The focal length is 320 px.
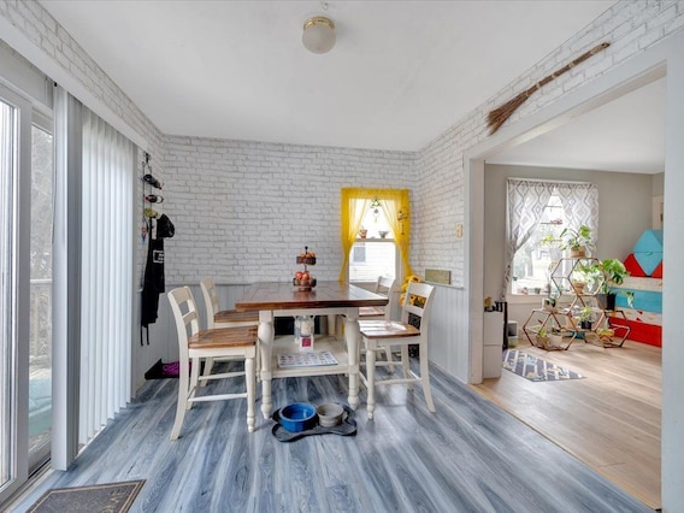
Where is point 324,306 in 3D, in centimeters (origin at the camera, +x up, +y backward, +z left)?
(-34, -216, 12)

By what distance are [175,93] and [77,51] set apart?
29.1 inches

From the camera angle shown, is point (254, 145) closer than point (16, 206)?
No

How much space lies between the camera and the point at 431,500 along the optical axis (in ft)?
5.28

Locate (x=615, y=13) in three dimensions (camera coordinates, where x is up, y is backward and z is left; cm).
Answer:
(132, -180, -149)

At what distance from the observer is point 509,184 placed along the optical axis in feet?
15.8

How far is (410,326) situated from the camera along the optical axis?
2.63 meters

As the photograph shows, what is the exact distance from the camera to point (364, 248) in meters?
4.20

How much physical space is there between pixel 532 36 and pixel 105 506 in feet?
11.6

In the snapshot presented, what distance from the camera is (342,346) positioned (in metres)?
2.74

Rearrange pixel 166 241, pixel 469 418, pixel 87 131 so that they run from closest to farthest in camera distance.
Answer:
pixel 87 131
pixel 469 418
pixel 166 241

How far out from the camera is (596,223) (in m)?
5.09

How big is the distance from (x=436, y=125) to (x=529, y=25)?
4.82ft

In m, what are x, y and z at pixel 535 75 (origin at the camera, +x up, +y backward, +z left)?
(1.30, -2.35, -1.38)

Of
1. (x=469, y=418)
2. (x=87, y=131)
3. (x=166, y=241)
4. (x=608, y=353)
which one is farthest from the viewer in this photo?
(x=608, y=353)

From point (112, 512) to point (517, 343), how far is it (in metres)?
4.72

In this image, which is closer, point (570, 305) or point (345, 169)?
point (345, 169)

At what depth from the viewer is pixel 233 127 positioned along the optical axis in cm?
336

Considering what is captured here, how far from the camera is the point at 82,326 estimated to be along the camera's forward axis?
1.98 meters

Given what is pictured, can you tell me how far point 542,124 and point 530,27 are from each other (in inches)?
24.8

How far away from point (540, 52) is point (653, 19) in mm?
628

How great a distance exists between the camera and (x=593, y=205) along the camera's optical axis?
509 centimetres

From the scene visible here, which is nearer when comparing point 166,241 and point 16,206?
point 16,206
